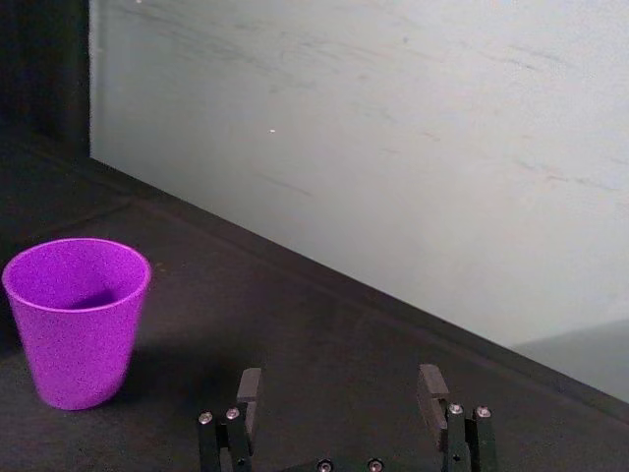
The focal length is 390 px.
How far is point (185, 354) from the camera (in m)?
0.288
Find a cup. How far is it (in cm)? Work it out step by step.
Pixel: (75, 290)
Edges: (64, 239), (114, 393)
Apparent size = √((114 - 64)² + (393 - 239)²) = 162 px
True size ≈ 10.2 cm
Depth = focal length · true size / apparent size = 390 · 10.2 / 162 = 24.6 cm
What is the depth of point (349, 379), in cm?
31.0
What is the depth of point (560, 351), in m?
0.689
